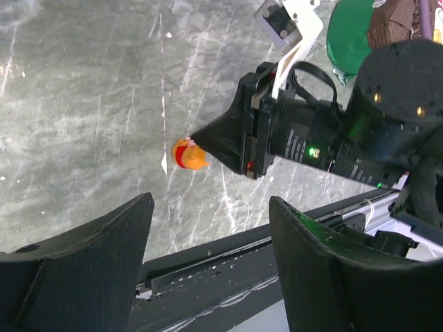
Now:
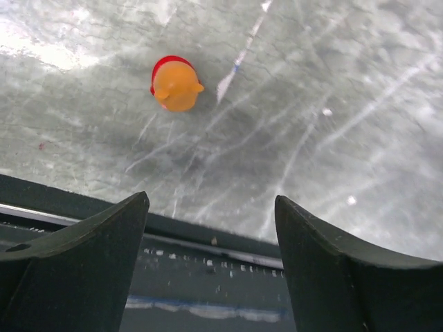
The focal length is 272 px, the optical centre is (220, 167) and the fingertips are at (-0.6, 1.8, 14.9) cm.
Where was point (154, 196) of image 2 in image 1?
[159, 245]
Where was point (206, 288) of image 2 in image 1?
[222, 285]
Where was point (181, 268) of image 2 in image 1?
[199, 281]
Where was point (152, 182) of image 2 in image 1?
[154, 237]
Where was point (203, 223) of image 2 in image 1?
[195, 244]
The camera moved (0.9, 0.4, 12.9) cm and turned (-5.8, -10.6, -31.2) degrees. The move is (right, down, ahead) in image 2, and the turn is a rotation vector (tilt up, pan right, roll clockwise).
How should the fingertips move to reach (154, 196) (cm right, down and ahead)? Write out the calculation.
In image 1: (159, 245)
Lens distortion: small
Without the rotation = (159, 245) rotated by (5.8, 10.6, 31.2) degrees = (186, 188)
Shift in x = 186 − 154 = 32 px
Pixels from centre = 186 − 220 = -34 px
Depth = (focal length × move right − pixels from centre × move ahead) / shift = (272 × 0.9 − (-34) × 12.9) / 32 = (244.8 − (-438.6)) / 32 = 683.4 / 32 = 21.4 cm
Right of the camera = (x − centre x) × depth / focal length = (154 − 220) × 21.4 / 272 = -5.2 cm
Down from the camera = (y − centre y) × depth / focal length = (196 − 167) × 21.4 / 272 = 2.3 cm
Offset = (right, down, depth) − fingertips = (-5.2, 2.3, 21.4) − (-0.6, 1.8, 14.9) = (-4.6, 0.5, 6.5) cm
If I closed now, would that point be between the fingertips? no
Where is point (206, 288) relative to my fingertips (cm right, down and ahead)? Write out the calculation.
In image 1: (222, 285)
Lens distortion: small
Without the rotation = (222, 285) rotated by (5.8, 10.6, 31.2) degrees = (217, 252)
Shift in y = 252 − 288 = -36 px
Pixels from centre = 252 − 167 = 85 px
Depth = (focal length × move down − pixels from centre × move ahead) / shift = (272 × 0.4 − 85 × 12.9) / (-36) = (108.8 − 1096.5) / (-36) = -987.7 / (-36) = 27.4 cm
Right of the camera = (x − centre x) × depth / focal length = (206 − 220) × 27.4 / 272 = -1.4 cm
Down from the camera = (y − centre y) × depth / focal length = (288 − 167) × 27.4 / 272 = 12.2 cm
Offset = (right, down, depth) − fingertips = (-1.4, 12.2, 27.4) − (-0.6, 1.8, 14.9) = (-0.8, 10.4, 12.5) cm
If I closed now, would that point be between the fingertips? no
